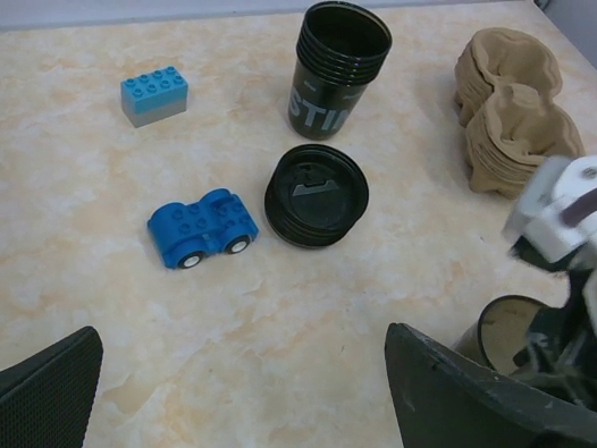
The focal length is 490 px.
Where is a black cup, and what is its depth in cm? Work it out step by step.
Pixel: (353, 62)
Edge pixels: (298, 60), (368, 83)
Size in the image = sqrt((368 - 298)^2 + (83 - 60)^2) = 74 px
Actual size: about 7.3 cm
Distance = focal length * actual size / size in the image = 490 * 7.3 / 74 = 48.3 cm
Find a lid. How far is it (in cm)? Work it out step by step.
Pixel: (317, 193)
Edge pixels: (293, 243), (339, 151)
Size in the image = sqrt((339 - 293)^2 + (243 - 151)^2) = 103 px
Actual size: about 10.0 cm
Distance = focal length * actual size / size in the image = 490 * 10.0 / 103 = 47.6 cm
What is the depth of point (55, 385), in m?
0.112
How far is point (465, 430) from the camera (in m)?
0.095
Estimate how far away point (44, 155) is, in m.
0.495
